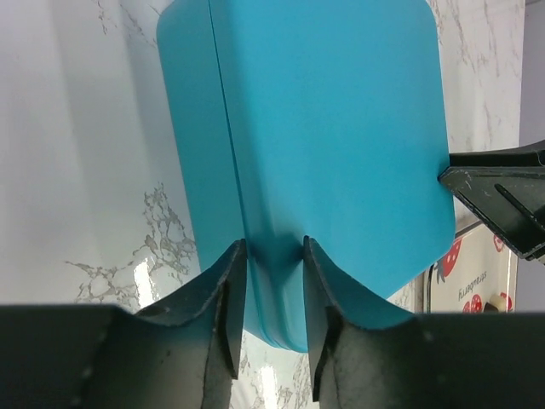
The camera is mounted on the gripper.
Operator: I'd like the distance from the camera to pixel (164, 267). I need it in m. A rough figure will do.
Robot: 0.18m
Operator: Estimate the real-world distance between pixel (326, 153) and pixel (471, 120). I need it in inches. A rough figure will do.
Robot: 15in
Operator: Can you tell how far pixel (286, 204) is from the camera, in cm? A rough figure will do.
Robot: 14cm
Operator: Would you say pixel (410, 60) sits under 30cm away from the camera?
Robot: yep
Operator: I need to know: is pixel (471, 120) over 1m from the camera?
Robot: nope
